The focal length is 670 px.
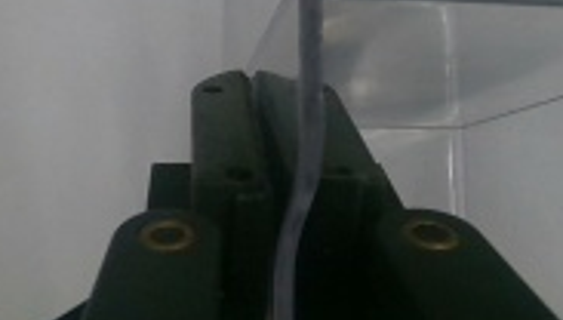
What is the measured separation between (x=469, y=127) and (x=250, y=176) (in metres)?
0.165

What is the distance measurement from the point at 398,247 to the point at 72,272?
0.426ft

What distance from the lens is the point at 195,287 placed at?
2.51 inches

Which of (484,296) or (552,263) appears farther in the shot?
(552,263)

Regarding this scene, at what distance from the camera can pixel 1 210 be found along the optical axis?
17.6 centimetres

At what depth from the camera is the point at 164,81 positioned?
199 mm

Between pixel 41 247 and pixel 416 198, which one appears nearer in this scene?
pixel 41 247

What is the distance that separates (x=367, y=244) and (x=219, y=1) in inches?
5.84

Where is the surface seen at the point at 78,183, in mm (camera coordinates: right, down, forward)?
(-57, 7, 184)

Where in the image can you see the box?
[533,44]

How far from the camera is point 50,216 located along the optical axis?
0.591 feet

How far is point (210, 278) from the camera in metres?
0.065

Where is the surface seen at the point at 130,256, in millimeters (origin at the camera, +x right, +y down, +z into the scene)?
(-15, 10, 67)

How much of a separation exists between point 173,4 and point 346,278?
0.145m

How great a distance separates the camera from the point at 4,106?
180 mm

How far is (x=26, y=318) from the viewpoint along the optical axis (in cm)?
17.4

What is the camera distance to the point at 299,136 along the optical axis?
0.248 ft
